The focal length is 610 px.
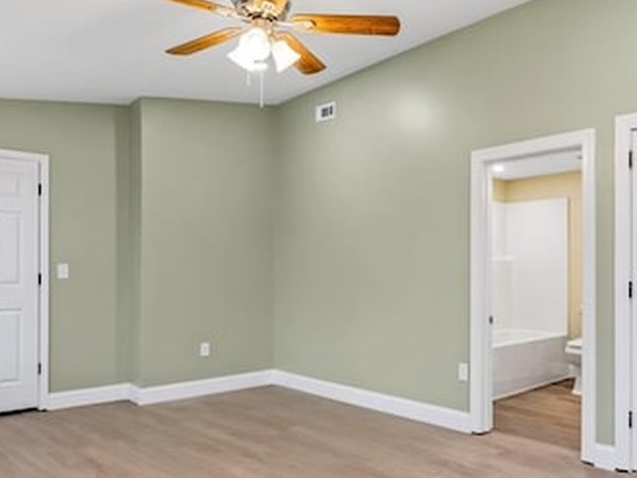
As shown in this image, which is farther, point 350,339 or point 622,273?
point 350,339

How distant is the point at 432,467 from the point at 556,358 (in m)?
3.00

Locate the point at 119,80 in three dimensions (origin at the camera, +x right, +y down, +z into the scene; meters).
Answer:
(-1.58, -1.27, 5.33)

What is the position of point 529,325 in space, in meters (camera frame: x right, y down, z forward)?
(2.48, 1.01, 6.90)

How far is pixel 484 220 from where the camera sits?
13.9 ft

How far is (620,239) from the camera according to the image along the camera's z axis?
3316 mm

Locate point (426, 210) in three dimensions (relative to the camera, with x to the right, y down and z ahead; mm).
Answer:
(836, -211, 4650)

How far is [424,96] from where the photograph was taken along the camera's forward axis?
15.3 ft

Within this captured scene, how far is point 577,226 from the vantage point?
670 cm

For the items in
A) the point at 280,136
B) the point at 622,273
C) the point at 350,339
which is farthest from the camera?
the point at 280,136

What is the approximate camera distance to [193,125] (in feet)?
19.7

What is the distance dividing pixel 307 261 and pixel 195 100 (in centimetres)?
183

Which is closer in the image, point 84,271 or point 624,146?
point 624,146

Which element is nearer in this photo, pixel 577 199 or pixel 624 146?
pixel 624 146

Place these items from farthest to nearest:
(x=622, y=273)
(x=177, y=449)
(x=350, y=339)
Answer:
(x=350, y=339), (x=177, y=449), (x=622, y=273)

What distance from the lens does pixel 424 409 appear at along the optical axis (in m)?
4.55

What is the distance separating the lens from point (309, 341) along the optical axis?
228 inches

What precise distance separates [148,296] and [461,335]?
2914mm

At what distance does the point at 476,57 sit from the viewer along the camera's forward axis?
426 centimetres

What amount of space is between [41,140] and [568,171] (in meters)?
5.31

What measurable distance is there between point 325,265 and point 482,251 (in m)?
1.80

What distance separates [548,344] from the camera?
5.89 m

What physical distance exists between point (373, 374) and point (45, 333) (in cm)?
290
